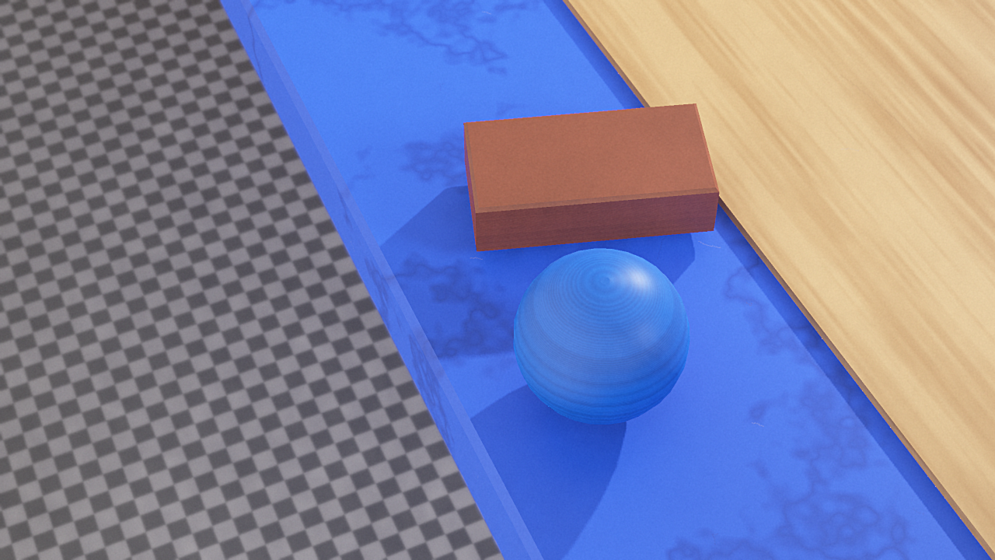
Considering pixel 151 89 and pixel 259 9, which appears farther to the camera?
pixel 151 89

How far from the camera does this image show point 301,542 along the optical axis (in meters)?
1.198

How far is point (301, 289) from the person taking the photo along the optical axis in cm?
134.7

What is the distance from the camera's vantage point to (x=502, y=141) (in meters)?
0.408

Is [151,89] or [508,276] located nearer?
[508,276]

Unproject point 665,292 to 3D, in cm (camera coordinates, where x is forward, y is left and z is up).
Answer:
(35.8, -3.7, -0.3)

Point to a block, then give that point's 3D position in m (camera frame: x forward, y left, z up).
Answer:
(589, 177), at (0.401, -0.023, 0.025)

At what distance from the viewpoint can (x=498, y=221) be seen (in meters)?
0.398

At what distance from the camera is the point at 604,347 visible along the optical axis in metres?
0.349

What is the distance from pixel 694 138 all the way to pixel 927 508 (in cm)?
10.8

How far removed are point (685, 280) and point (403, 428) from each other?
2.859 feet

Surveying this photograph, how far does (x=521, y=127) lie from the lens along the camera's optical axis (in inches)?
16.20

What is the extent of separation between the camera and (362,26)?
46.3 centimetres

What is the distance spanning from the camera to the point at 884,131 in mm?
432

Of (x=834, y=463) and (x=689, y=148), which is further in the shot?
(x=689, y=148)

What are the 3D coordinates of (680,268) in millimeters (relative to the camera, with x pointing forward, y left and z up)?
(407, -46, 3)

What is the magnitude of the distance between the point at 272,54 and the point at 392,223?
74 millimetres
